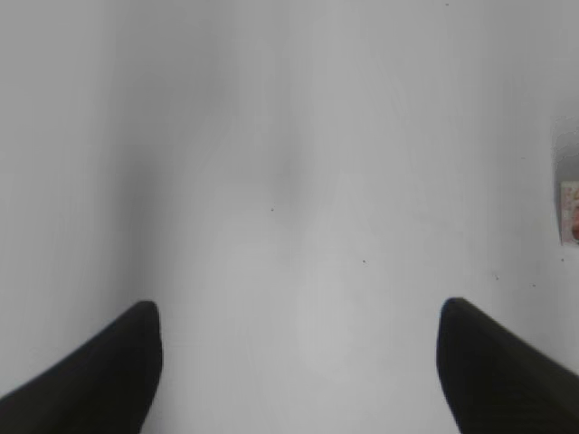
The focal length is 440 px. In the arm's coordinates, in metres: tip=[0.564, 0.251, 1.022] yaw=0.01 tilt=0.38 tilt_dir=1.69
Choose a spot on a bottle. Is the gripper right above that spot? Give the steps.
Bottle: at (570, 212)
Going straight down, the gripper lands at: (306, 249)
Offset right in the image ≈ 0.203 m
Offset up in the image ≈ 0.031 m
Image right, in the arm's axes = (cos(yaw), sin(yaw)) = (cos(0.01), sin(0.01)) = (1.000, 0.010)
Image up, in the arm's axes = (-sin(yaw), cos(yaw)) = (-0.010, 1.000)
Move = offset right * image right + offset up * image up = 0.203 * (1.000, 0.010) + 0.031 * (-0.010, 1.000) = (0.203, 0.033) m
Target = tip + move = (0.564, 0.251) + (0.203, 0.033) = (0.767, 0.284) m
Length of the move = sqrt(0.203^2 + 0.033^2) = 0.206 m
Lined up (within 0.02 m)? 0.206 >= 0.02, so no
